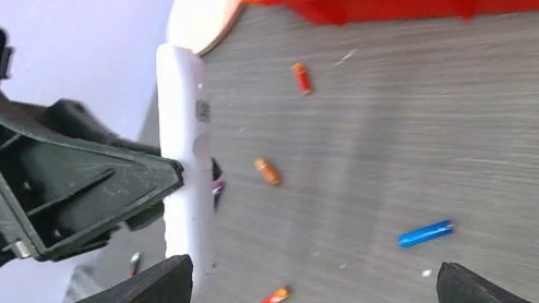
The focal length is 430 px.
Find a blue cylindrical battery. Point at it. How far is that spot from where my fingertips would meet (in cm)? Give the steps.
Where the fingertips would meet: at (313, 267), depth ≈ 14.9 cm
Blue cylindrical battery: at (440, 229), depth ≈ 31.0 cm
Ahead = object depth - fingertip depth = 31.0 - 14.9 = 16.1 cm
Right of the fingertips ≈ 8.9 cm
Down from the fingertips ≈ -0.8 cm
Straight-line distance = √(ahead² + right² + down²) = √(16.1² + 8.9² + (-0.8)²) = 18.4 cm
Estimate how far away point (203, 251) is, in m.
0.242
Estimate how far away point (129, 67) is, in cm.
73.6
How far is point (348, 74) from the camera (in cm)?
42.2
